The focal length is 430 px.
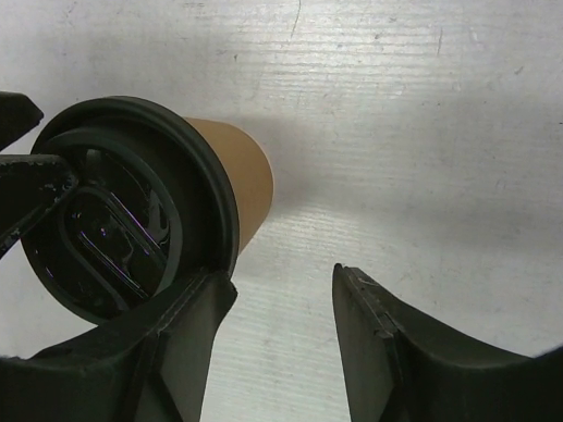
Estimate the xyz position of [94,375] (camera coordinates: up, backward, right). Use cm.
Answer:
(-2.1, -5.3, -2.3)

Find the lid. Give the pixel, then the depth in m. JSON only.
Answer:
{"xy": [117, 211], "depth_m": 0.138}

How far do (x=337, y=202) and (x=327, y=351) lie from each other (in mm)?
88

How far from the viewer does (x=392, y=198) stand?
214mm

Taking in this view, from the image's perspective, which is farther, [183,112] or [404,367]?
[183,112]

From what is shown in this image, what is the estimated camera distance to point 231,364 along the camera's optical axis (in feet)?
0.883

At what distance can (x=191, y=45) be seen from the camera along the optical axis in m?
0.226

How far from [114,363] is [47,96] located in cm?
25.2

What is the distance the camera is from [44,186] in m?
0.134

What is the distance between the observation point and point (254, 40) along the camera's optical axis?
21.6 centimetres

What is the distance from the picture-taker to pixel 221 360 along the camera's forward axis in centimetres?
27.1

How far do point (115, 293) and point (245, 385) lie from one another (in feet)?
0.499

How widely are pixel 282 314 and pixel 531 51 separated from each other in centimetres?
18.0

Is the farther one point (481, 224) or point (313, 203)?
point (313, 203)

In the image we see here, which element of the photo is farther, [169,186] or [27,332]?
[27,332]

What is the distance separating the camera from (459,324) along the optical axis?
22.0 cm

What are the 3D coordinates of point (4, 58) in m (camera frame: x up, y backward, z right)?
(0.097, -0.264, -0.175)

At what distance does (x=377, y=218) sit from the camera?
21.9cm
